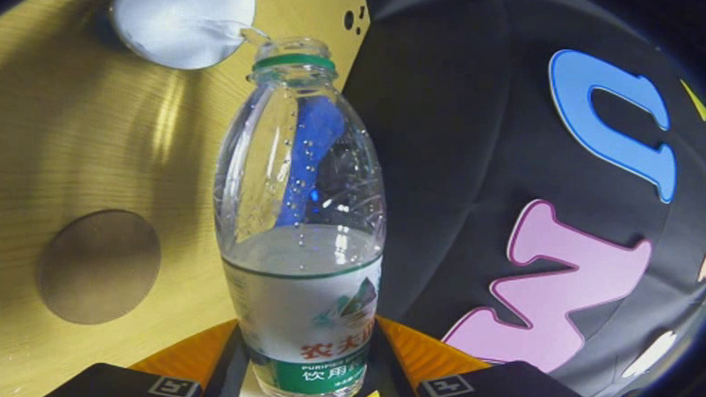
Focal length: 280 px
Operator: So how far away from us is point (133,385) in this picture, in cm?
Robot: 4.1
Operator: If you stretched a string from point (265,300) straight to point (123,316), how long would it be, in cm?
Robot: 14.4
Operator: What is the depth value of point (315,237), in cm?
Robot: 8.9
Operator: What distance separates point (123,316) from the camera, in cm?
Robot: 12.2
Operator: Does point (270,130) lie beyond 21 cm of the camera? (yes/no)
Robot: No.
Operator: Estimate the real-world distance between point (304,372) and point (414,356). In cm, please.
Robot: 4.9
